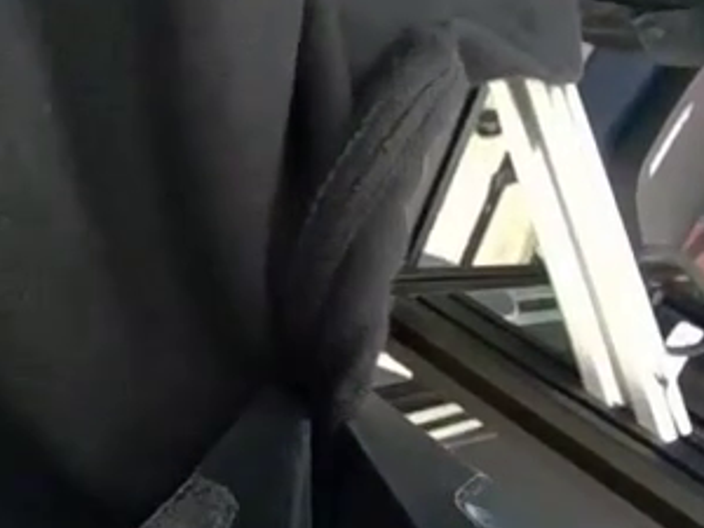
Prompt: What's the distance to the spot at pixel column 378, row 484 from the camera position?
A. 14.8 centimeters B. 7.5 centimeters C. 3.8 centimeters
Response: B

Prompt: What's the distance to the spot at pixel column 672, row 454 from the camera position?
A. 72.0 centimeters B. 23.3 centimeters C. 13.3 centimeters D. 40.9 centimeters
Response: B

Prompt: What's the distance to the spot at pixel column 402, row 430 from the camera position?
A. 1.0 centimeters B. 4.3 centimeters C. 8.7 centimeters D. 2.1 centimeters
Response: C

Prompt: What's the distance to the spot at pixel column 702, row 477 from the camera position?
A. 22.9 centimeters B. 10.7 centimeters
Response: A

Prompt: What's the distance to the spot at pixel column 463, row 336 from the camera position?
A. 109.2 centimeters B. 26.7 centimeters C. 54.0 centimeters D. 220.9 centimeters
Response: B

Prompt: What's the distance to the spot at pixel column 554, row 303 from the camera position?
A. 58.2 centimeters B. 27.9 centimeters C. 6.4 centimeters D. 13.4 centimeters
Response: B

